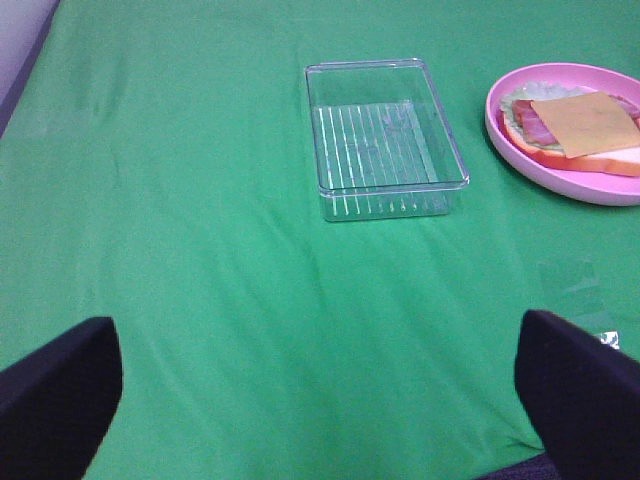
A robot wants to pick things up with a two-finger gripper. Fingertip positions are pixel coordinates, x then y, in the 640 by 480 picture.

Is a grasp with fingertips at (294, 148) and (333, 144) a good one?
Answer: Yes

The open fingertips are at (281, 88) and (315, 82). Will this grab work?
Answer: No

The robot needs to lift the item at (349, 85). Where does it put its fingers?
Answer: [[408, 127], [457, 126]]

